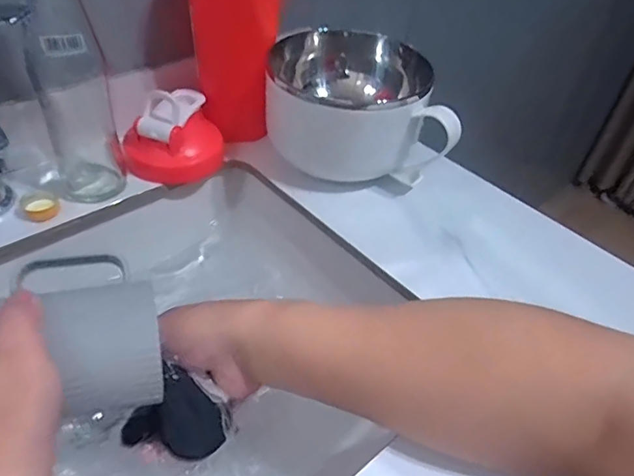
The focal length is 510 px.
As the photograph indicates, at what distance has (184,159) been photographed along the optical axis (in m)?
0.48

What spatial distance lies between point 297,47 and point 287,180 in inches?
5.03

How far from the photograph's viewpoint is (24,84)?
1.417 ft

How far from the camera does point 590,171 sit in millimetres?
1908

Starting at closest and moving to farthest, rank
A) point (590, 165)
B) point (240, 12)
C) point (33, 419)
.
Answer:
point (33, 419)
point (240, 12)
point (590, 165)

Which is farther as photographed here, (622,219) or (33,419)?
(622,219)

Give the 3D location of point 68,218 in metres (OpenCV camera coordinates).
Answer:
(-0.208, -0.016, 0.425)

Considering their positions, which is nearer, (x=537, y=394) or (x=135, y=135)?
(x=537, y=394)

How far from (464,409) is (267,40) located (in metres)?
0.34

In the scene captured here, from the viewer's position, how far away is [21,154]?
45.9cm

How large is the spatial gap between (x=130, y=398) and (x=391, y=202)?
282 millimetres

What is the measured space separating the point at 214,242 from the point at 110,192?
12.1 centimetres

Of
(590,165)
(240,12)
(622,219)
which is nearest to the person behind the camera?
(240,12)

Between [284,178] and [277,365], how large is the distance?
23.3 cm

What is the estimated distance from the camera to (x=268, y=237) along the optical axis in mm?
519

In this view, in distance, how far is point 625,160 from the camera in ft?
5.68

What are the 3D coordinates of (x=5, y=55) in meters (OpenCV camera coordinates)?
(-0.255, -0.150, 0.414)

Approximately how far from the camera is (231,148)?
1.780 ft

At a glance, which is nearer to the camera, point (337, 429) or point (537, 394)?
point (537, 394)

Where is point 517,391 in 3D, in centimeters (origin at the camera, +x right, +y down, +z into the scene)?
(10.6, 8.1, 27.1)

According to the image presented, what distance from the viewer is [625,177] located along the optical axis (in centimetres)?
183.4

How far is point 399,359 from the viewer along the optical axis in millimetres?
303

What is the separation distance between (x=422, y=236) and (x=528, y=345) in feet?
0.63
